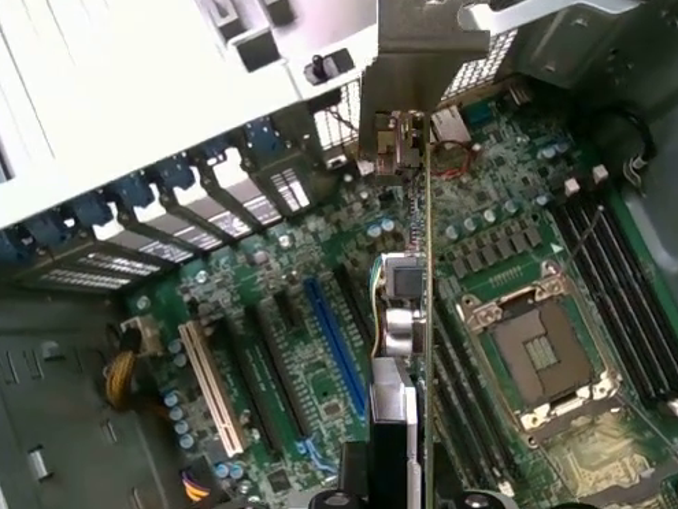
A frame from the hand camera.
**Checking: how far is the motherboard seen at (326, 396) from my camera right now? Report lengths in centimetres. No need to be exact.**
34

**Let me know the depth of the bare processor socket seen at (540, 353). Report lengths in centimetres. No need to be exact.**
33

**The bare processor socket seen at (540, 353) from the surface at (111, 427), distance? Report lengths in centimetres. No need to be exact.**
25

**So how far is the surface at (173, 307) from the motherboard seen at (326, 396)? Report lengths in centimetres. No need to be exact.**
11

**Out of the surface at (104, 400) and the surface at (173, 307), which one is the farther away?**
surface at (173, 307)

**Could you estimate how far the surface at (93, 285) is from the camera? Report lengths in centimetres. No need to be exact.**
31

